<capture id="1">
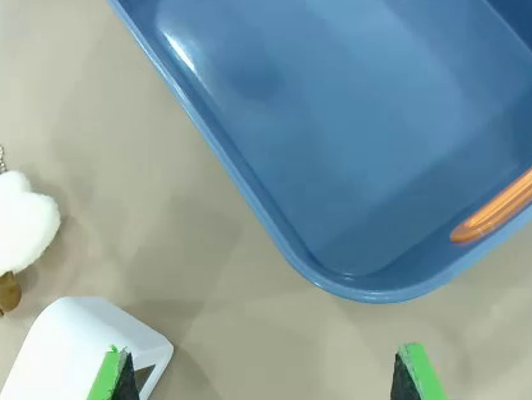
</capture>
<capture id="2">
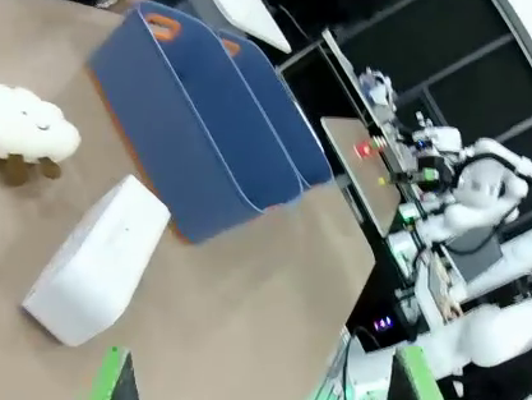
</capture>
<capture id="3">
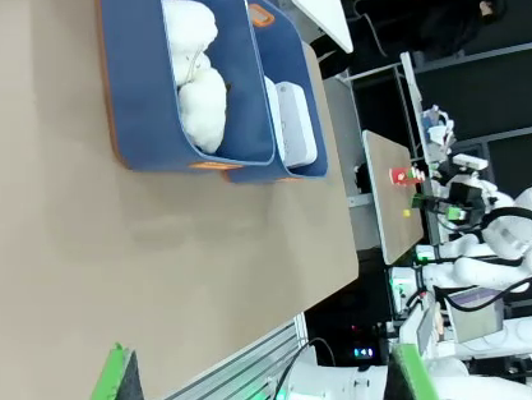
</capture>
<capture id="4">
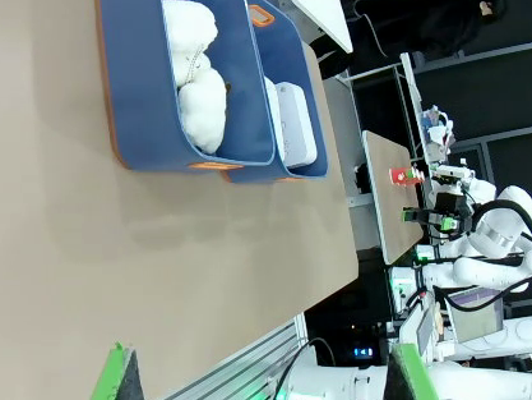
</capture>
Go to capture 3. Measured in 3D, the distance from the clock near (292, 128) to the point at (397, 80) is 178 in.
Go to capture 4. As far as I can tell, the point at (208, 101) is 21 in from the camera.
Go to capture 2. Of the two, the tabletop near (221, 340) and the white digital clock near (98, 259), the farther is the tabletop.
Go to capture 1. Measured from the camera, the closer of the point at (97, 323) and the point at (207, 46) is the point at (97, 323).
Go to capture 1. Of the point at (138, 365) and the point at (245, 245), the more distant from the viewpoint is the point at (245, 245).
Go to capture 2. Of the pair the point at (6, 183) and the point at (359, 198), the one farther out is the point at (359, 198).
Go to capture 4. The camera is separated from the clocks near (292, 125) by 29 in.
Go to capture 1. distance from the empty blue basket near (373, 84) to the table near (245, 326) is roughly 6 in
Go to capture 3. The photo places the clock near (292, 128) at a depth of 29 in.
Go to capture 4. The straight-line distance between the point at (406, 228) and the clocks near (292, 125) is 74 in.
